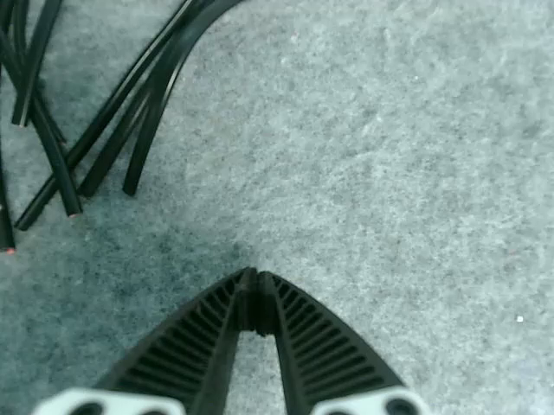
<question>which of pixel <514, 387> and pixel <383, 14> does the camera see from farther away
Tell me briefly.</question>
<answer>Comparing pixel <514, 387> with pixel <383, 14>, the object at greater depth is pixel <383, 14>.</answer>
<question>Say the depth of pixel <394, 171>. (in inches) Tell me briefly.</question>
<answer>Looking through the camera, pixel <394, 171> is about 5.8 in away.</answer>
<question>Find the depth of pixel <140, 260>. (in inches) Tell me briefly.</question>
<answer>Relative to the camera, pixel <140, 260> sits at a depth of 5.5 in.</answer>
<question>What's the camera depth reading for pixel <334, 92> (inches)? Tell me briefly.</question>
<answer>Pixel <334, 92> lies at roughly 5.9 in from the camera.</answer>
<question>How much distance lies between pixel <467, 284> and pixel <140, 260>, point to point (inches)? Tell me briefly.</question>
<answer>Pixel <140, 260> lies at a distance from pixel <467, 284> of about 4.6 in.</answer>
